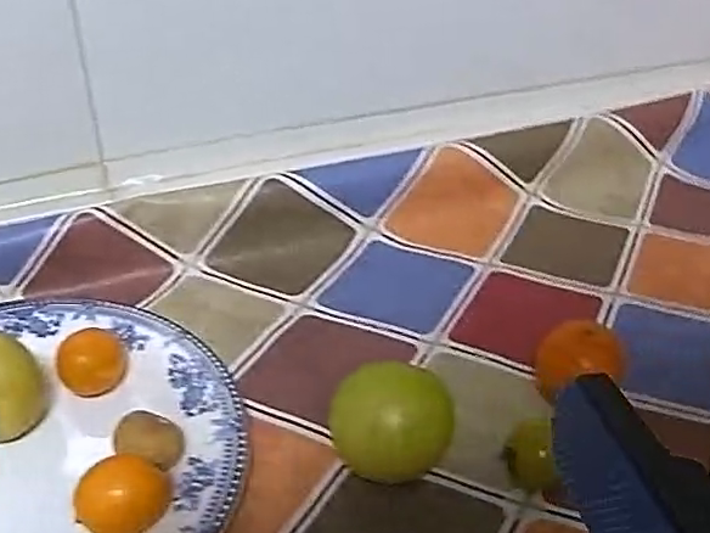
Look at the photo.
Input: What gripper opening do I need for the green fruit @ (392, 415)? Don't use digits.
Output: Five centimetres.
